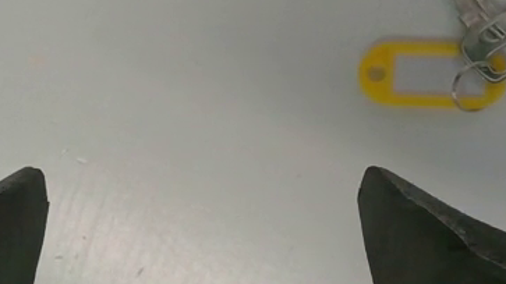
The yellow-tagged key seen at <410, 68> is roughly 1 inch across.
